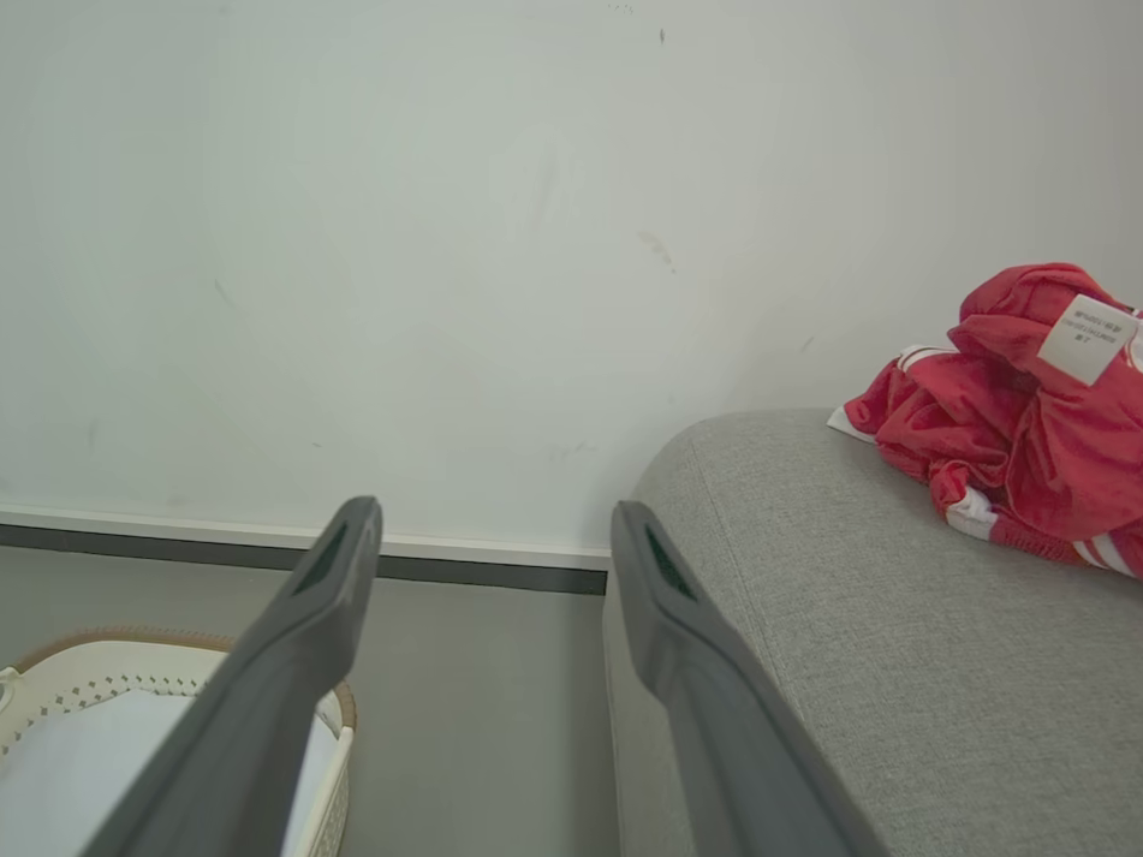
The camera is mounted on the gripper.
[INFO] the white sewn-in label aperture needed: 0.026 m.
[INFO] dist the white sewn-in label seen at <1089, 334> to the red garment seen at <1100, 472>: 0.059 m.
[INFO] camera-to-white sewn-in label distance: 0.235 m.
